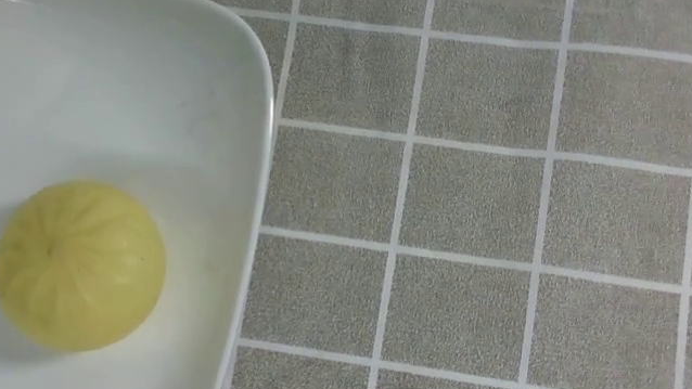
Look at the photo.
camera-to-pixel 676,38 distance	35.2 cm
estimated depth of pixel 669,207	33.8 cm
dist pixel 669,207 to pixel 676,38	6.1 cm
pixel 519,322–pixel 545,54 distance	9.6 cm
